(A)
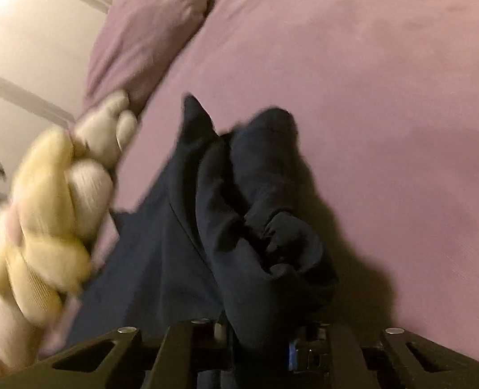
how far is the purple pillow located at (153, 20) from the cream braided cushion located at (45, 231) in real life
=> 56.4 cm.
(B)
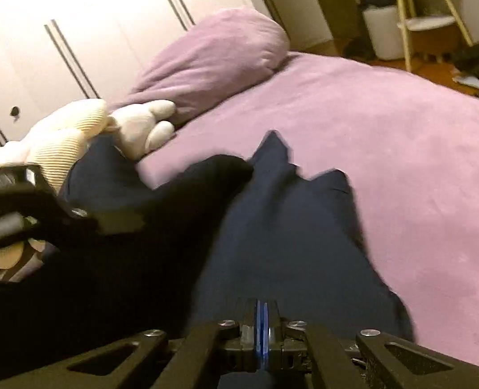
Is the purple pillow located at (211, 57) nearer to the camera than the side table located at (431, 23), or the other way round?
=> The purple pillow.
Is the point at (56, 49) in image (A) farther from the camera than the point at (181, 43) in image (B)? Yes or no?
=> Yes.
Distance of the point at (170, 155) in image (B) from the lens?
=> 71.5 cm.
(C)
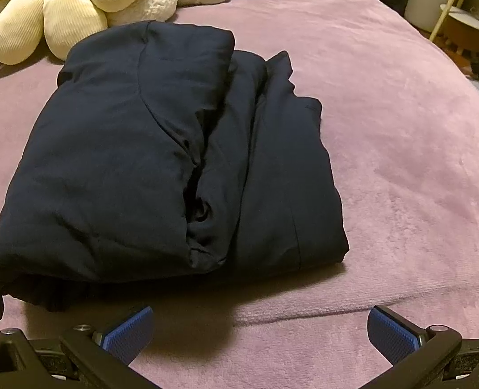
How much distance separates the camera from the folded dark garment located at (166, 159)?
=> 21.1 cm.
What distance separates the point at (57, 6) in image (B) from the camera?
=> 176.9 cm.
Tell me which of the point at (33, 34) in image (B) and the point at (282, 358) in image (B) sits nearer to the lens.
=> The point at (282, 358) in image (B).
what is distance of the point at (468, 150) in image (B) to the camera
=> 27.1 cm.
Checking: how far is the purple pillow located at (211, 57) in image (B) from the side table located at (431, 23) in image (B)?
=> 155.9 cm.
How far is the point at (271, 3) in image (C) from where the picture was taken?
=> 74.1 cm.
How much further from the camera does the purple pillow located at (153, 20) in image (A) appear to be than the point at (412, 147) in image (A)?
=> 55.4 cm.
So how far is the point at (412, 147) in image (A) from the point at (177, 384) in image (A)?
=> 18.5 cm.
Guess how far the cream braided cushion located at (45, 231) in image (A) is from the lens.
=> 65.4 cm.
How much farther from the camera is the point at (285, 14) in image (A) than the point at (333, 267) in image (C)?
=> 15.0 cm.
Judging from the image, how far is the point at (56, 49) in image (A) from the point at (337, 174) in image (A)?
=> 221.9 cm.
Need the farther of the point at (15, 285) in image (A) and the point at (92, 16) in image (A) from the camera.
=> The point at (92, 16) in image (A).
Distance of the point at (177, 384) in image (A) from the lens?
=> 6.1 cm.
